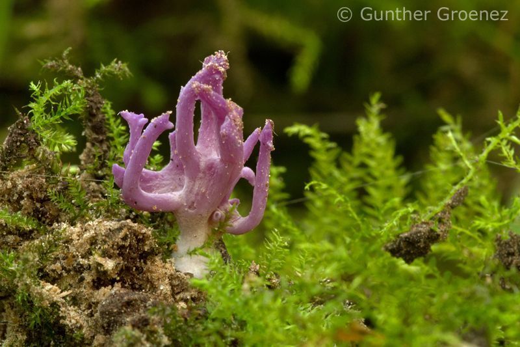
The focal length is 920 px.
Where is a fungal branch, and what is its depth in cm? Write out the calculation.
Position in the image: (198, 164)
Edge pixels: (184, 271), (210, 56)
Size in pixels = √((210 − 184)² + (271 − 56)²) = 217 px
Physical size ≈ 2.7 cm
Depth = focal length × physical size / size in pixels = 920 × 2.7 / 217 = 11.4 cm
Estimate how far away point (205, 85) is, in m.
0.11
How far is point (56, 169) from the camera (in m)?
0.12
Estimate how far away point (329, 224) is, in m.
0.16
